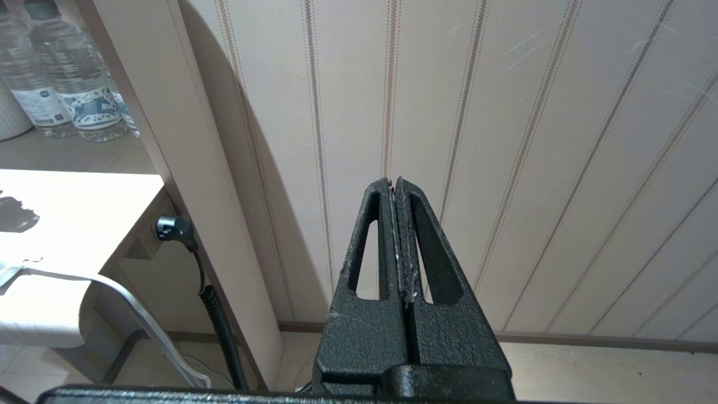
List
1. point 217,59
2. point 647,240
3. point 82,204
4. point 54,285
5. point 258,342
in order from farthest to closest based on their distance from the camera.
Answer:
point 258,342
point 647,240
point 217,59
point 82,204
point 54,285

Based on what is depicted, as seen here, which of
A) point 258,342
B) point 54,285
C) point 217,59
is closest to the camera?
point 54,285

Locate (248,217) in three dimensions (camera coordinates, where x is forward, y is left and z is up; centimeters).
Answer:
(75.8, 23.5, -3.4)

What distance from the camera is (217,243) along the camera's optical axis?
1.983 feet

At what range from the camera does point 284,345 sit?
41.54 inches

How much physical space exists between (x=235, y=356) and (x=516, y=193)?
59.9 centimetres

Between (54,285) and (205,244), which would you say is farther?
(205,244)

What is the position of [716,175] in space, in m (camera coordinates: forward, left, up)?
(0.570, -0.574, 0.041)

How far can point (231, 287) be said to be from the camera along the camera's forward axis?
65.9 centimetres

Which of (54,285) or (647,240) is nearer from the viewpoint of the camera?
(54,285)

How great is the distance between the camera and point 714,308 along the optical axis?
767 mm

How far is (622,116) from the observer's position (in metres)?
0.531

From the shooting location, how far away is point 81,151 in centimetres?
56.1

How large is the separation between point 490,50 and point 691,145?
0.353 m

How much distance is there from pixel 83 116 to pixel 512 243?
75.8cm

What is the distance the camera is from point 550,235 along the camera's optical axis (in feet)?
2.269

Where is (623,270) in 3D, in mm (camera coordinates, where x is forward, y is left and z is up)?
(728, -542, -141)

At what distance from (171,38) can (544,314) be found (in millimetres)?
924

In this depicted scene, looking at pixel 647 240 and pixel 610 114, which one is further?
pixel 647 240

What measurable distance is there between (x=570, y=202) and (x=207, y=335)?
39.84 inches

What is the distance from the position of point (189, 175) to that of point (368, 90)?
11.51 inches

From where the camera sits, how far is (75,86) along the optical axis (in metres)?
0.490

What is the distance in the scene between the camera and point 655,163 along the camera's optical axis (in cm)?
57.1
